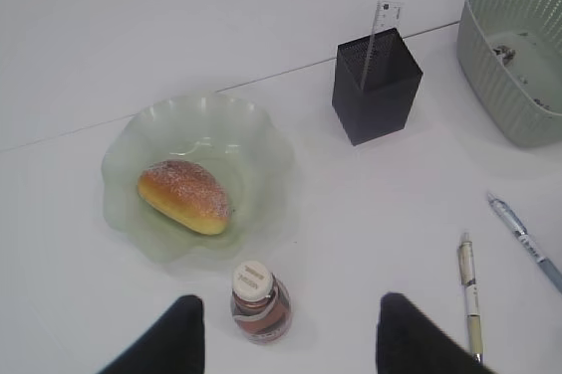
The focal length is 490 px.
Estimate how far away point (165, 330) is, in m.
0.098
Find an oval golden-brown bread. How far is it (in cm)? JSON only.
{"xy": [182, 194], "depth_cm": 53.2}
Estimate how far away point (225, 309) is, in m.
0.542
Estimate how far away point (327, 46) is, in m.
0.691
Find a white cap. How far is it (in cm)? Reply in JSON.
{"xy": [253, 279], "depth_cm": 38.3}
